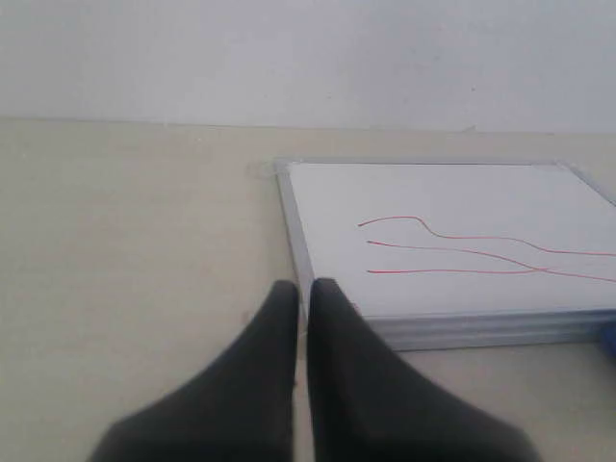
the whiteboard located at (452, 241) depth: 46 centimetres
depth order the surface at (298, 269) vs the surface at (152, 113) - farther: the surface at (152, 113)
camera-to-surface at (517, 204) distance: 52 centimetres
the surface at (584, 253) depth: 45 centimetres
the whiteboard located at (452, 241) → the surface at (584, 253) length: 12 centimetres
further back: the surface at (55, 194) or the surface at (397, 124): the surface at (397, 124)
